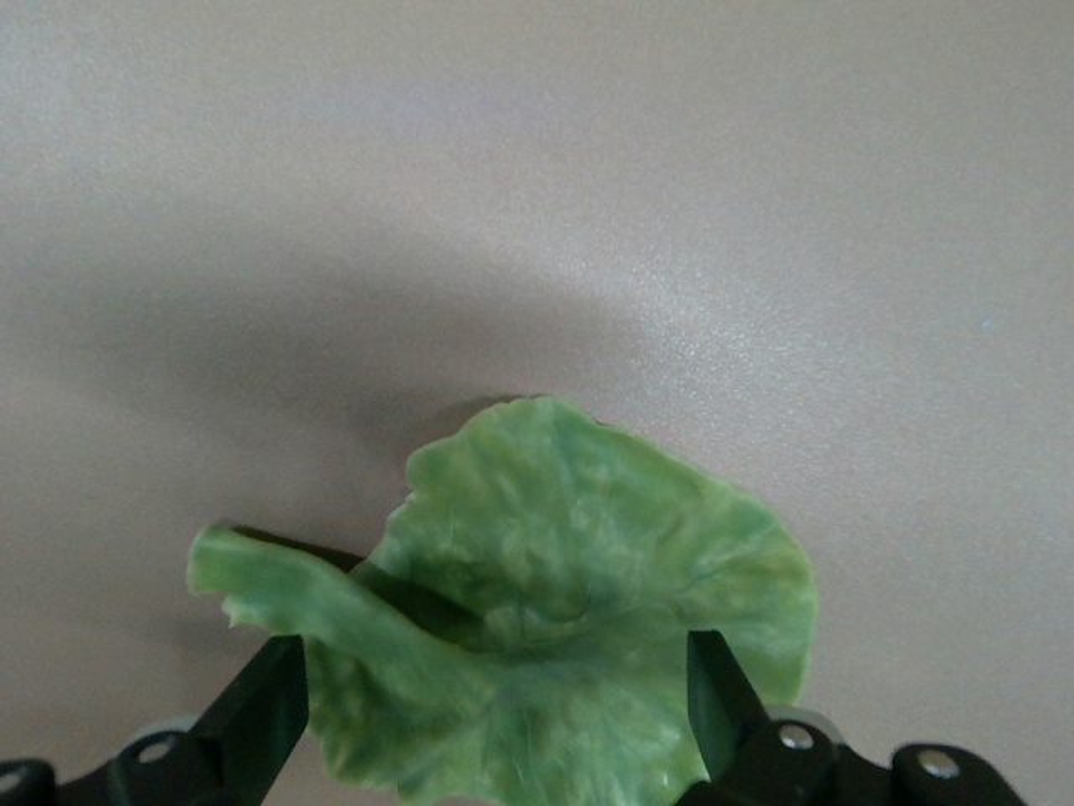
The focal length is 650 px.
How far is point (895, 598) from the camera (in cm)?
16.0
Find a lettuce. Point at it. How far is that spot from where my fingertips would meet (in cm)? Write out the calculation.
Where the fingertips would meet: at (497, 642), depth ≈ 16.4 cm
Lettuce: at (497, 659), depth ≈ 15.2 cm
Forward = object depth - fingertip depth = 15.2 - 16.4 = -1.2 cm
Right of the fingertips ≈ 0.1 cm
Down from the fingertips ≈ 0.0 cm
Distance = sqrt(forward^2 + right^2 + down^2) = sqrt((-1.2)^2 + 0.1^2 + 0.0^2) = 1.2 cm
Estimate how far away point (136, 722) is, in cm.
16.2
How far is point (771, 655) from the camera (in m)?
0.150
